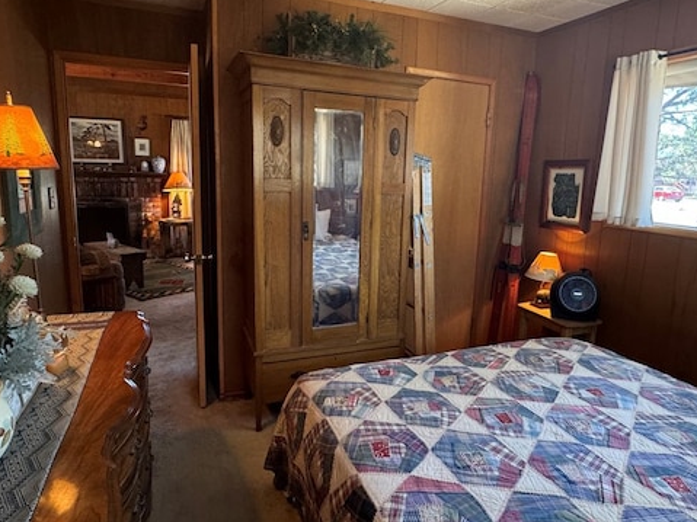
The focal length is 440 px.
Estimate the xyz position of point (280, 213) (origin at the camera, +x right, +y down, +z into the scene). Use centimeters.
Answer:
(-38, -27, 246)

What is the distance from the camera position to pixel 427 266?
3.13m

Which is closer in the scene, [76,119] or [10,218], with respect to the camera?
[10,218]

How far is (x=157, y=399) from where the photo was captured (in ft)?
9.83

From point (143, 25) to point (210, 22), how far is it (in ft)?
2.53

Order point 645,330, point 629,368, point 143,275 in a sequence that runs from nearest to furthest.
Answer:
1. point 629,368
2. point 645,330
3. point 143,275

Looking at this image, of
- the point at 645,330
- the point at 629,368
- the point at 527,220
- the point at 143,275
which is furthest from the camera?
the point at 143,275

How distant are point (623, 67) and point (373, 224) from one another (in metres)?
1.79

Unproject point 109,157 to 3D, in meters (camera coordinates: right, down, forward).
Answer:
(-3.71, -1.62, 7.00)

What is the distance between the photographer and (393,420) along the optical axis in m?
1.54

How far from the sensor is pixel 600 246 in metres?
2.88

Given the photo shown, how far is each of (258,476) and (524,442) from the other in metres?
1.40

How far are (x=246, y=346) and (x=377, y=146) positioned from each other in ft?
5.01

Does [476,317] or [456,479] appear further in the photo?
[476,317]

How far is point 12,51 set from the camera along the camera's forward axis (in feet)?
7.42

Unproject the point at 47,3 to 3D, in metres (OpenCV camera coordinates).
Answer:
(-1.95, -1.67, 2.89)

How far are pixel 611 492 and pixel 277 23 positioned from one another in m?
2.80

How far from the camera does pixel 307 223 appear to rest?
8.27 ft

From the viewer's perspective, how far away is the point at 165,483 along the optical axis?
7.22 feet

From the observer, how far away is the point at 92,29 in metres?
3.01

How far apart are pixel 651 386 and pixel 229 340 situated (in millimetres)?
2360

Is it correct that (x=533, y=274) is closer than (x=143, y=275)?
Yes

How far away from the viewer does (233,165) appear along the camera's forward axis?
9.03ft
